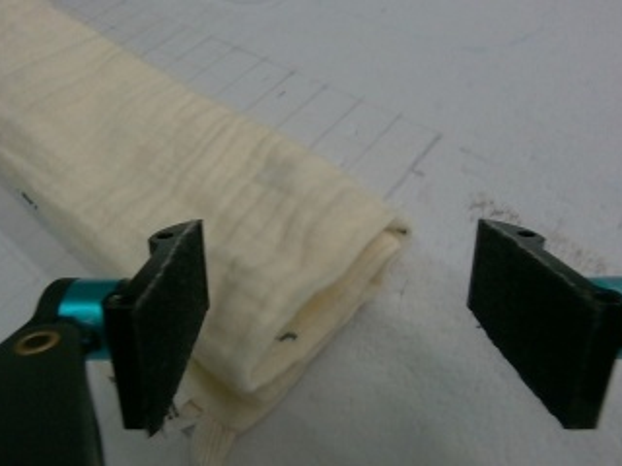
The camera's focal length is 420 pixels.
Can you tell how far the surface at <599, 65> is from the camera? -> Maybe 0.197 m.
depth of the surface at <455, 373> -> I'd estimate 0.120 m.
Which is closer: the surface at <337, 443>, the surface at <599, 92>? -> the surface at <337, 443>
Ranking the surface at <137, 338> and the surface at <82, 226> by distance from the camera, which comes out farther? -> The surface at <82, 226> is the farther one.
